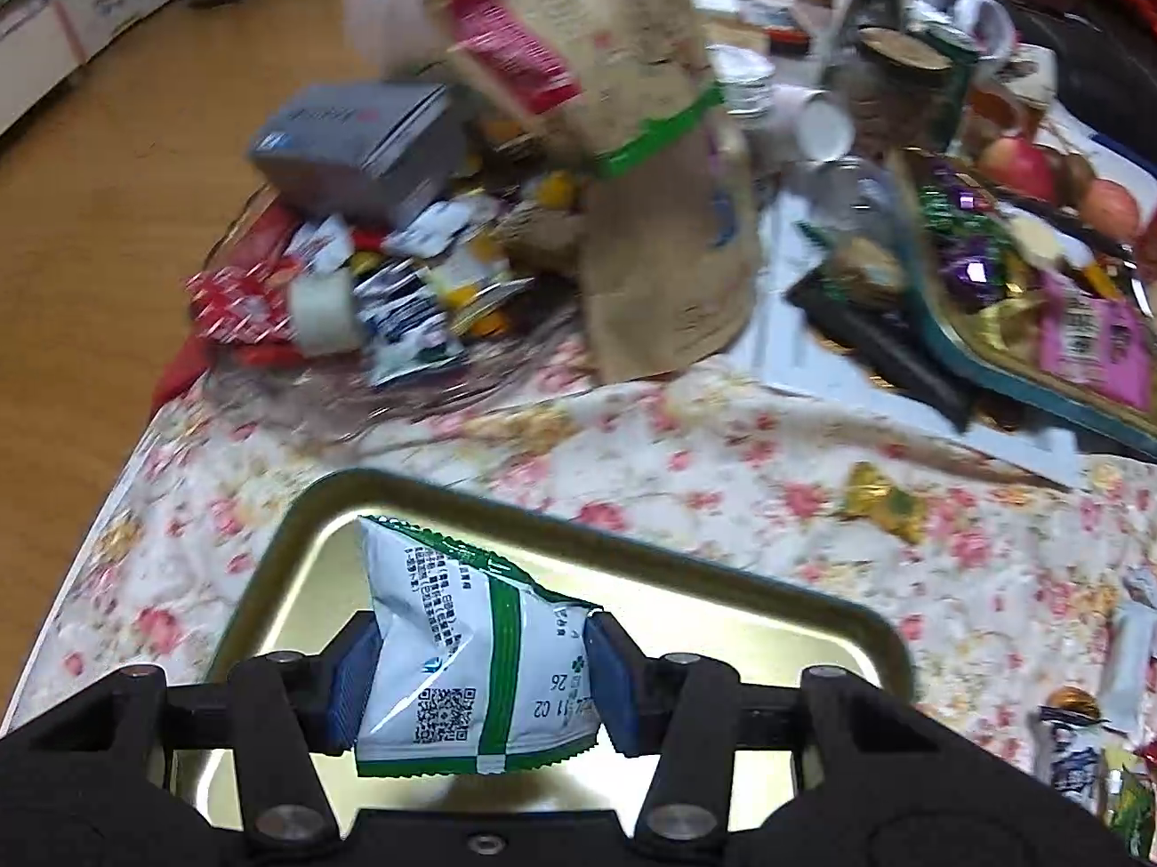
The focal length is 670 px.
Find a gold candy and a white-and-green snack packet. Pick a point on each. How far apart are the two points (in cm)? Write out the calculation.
Gold candy: at (870, 496), depth ~ 30.7 cm
White-and-green snack packet: at (479, 680), depth ~ 12.4 cm
Difference in the image plane ~ 20.3 cm
Depth difference = 30.7 - 12.4 = 18.3 cm
Distance = sqrt(difference in the image plane**2 + depth difference**2) = sqrt(20.3**2 + 18.3**2) = 27.3 cm
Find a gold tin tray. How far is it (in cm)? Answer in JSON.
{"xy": [671, 600], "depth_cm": 29.6}
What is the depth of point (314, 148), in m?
0.347
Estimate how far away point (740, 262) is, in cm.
33.9
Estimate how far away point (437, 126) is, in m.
0.352
